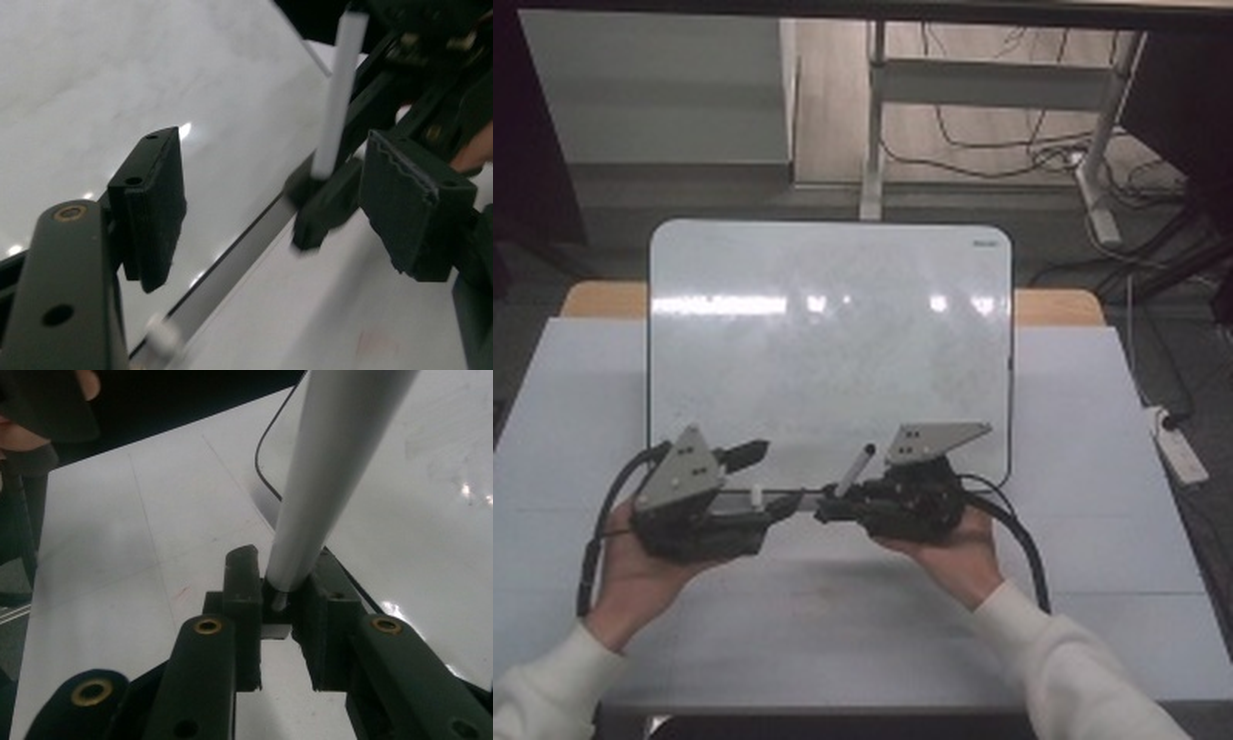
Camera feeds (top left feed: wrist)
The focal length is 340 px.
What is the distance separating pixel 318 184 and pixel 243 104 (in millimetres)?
128

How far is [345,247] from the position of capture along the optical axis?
0.885 ft

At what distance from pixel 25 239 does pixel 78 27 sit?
145 mm

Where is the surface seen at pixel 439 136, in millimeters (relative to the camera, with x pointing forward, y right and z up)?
(144, 85, 21)

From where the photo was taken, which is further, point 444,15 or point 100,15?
point 100,15

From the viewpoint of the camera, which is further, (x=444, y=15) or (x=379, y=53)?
(x=379, y=53)

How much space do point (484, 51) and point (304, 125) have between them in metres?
0.163

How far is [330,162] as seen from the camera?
17.1 centimetres

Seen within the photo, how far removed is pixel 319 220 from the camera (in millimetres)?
161

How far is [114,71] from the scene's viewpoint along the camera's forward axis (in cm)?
23.2

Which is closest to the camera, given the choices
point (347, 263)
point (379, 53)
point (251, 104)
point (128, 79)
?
point (379, 53)

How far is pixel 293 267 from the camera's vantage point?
10.17 inches

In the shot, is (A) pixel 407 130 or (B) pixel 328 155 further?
(B) pixel 328 155

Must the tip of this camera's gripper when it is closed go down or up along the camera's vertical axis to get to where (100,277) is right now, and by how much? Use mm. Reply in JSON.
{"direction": "down", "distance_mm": 21}

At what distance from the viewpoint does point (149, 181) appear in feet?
0.265

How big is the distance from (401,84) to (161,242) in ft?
0.532

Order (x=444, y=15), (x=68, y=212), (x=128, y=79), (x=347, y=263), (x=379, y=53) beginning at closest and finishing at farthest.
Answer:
(x=68, y=212)
(x=444, y=15)
(x=379, y=53)
(x=128, y=79)
(x=347, y=263)

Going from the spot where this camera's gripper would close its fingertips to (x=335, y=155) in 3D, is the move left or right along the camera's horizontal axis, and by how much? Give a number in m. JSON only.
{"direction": "right", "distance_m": 0.039}

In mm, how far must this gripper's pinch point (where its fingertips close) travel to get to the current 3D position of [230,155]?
152

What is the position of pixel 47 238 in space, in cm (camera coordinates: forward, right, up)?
(6.8, -4.0, -1.1)

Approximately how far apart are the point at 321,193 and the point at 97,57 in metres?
0.178

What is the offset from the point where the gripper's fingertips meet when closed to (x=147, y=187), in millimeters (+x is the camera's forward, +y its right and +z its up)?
(-29, -30, -5)

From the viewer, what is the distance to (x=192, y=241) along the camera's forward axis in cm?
22.5

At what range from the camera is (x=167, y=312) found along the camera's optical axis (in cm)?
20.4

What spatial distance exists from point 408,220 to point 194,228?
6.44 inches

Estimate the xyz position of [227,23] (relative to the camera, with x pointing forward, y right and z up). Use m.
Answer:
(0.296, -0.017, 0.143)

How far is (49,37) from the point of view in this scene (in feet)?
0.713
